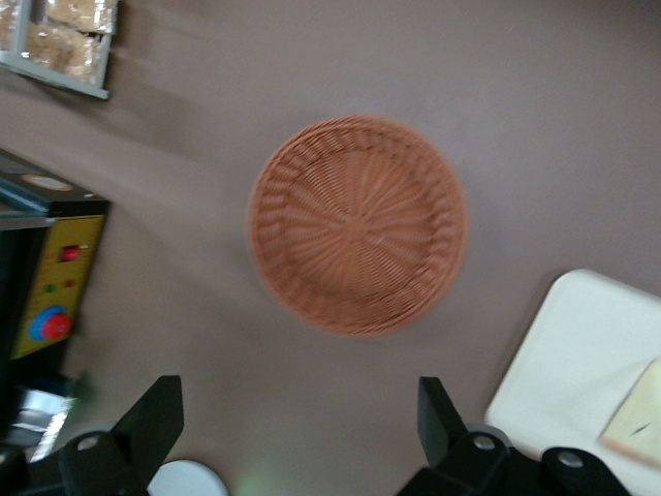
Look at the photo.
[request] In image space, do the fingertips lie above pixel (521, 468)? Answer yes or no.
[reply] yes
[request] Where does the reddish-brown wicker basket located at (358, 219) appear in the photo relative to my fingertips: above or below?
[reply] above
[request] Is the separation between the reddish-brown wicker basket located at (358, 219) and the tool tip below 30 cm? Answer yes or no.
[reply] no
